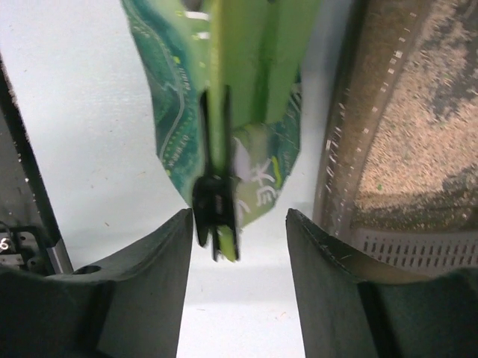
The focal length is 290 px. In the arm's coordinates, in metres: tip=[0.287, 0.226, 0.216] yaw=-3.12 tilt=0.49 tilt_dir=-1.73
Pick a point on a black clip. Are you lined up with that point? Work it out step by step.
Black clip: at (213, 190)
Spot straight below the gripper: (237, 200)
Error right in the picture ≈ -0.013 m
Error up in the picture ≈ 0.006 m
Picture right, in the arm's axes = (cos(yaw), sin(yaw)) = (cos(-3.12), sin(-3.12)) = (-1.000, -0.022)
Picture up, in the arm's axes = (-sin(yaw), cos(yaw)) = (0.022, -1.000)
Move = error right × picture right + error up × picture up = -0.013 × (-1.000, -0.022) + 0.006 × (0.022, -1.000) = (0.013, -0.006) m
New position = tip + move = (0.287, 0.226) + (0.013, -0.006) = (0.300, 0.220) m
Distance to move = √(0.013² + (-0.006)²) = 0.014 m
Lined up (within 0.02 m)? 0.014 < 0.02, so yes
